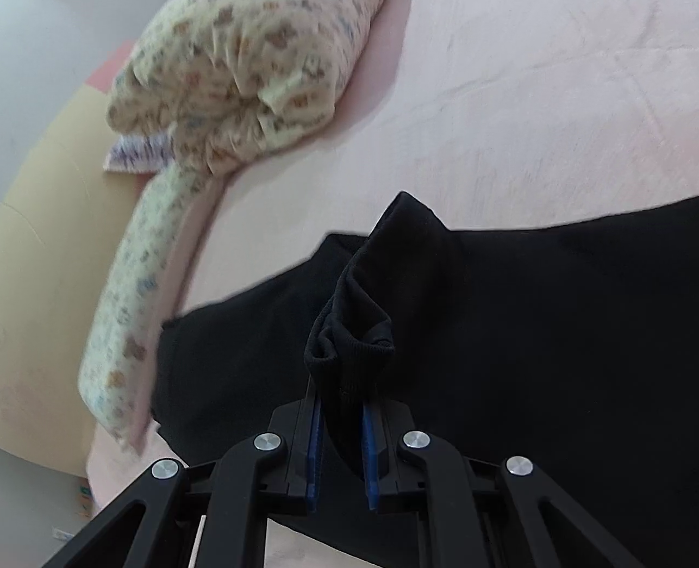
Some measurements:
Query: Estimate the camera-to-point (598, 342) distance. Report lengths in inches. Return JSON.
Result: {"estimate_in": 5.0}
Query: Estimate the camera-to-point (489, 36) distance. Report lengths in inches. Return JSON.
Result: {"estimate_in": 12.5}
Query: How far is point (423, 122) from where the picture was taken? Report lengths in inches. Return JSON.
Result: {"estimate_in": 13.2}
